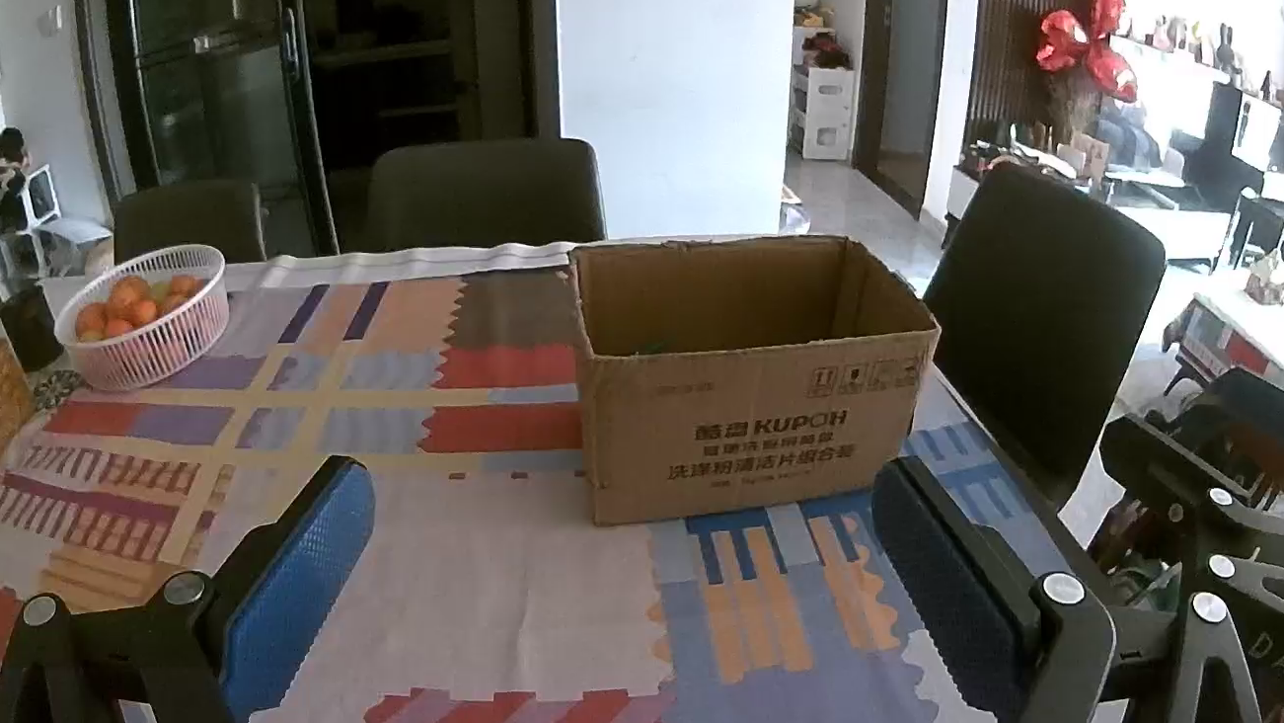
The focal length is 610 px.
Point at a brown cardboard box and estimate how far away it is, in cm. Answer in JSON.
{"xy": [741, 372], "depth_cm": 34.7}
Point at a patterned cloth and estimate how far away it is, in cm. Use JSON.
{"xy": [528, 697], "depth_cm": 29.2}
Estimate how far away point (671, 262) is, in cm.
46.8
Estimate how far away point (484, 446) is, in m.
0.48
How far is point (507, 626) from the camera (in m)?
0.34
